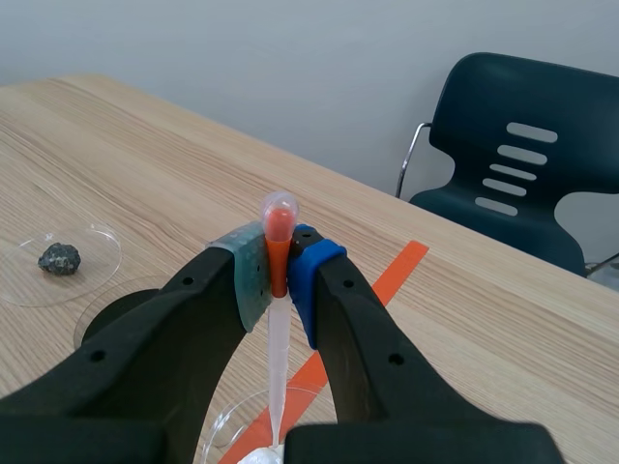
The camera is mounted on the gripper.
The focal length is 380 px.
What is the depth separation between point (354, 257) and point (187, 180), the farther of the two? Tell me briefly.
Just about 8.0 cm.
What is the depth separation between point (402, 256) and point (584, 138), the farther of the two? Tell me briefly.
Just about 41.7 cm.
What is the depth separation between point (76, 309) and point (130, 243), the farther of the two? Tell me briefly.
Just about 6.2 cm.
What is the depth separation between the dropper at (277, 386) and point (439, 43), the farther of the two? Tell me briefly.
Just about 68.7 cm.
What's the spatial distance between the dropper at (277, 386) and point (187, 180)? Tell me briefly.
~33.5 cm
